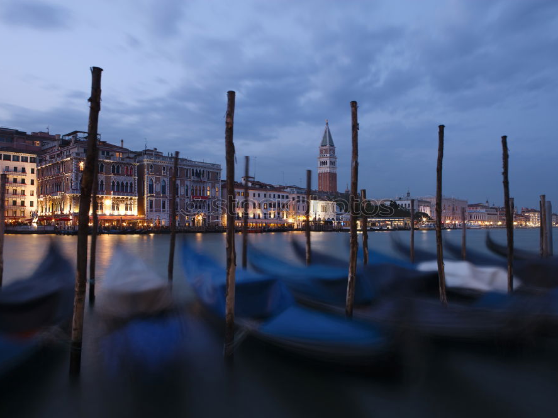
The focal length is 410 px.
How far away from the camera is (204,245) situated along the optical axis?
22.9 meters

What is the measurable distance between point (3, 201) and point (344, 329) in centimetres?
850

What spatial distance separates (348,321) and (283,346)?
686 mm

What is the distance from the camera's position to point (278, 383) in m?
4.05

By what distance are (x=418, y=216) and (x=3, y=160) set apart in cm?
5954

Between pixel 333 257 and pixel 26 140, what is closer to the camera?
pixel 333 257

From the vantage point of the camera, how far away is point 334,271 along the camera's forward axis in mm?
7505

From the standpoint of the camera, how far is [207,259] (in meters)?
7.44

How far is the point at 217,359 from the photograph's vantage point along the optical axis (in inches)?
182

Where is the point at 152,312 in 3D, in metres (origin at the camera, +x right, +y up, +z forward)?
(-1.34, -1.10, 4.40)

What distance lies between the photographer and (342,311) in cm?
584

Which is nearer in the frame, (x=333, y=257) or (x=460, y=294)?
(x=460, y=294)

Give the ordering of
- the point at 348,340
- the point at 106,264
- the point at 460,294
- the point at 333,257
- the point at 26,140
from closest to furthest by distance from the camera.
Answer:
the point at 348,340, the point at 460,294, the point at 333,257, the point at 106,264, the point at 26,140

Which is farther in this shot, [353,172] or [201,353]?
[353,172]

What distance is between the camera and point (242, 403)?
12.4 feet

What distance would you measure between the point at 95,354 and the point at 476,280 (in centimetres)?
634

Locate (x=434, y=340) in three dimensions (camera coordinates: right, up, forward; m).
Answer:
(1.65, -1.40, 4.37)

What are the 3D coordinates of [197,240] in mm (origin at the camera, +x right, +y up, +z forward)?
(-5289, -2055, 27091)

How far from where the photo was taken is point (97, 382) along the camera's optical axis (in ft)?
13.4

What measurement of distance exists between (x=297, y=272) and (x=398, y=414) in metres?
3.86

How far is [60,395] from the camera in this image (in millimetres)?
3785

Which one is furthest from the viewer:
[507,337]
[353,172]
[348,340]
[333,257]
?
[333,257]

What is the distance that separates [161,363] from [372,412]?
186 cm
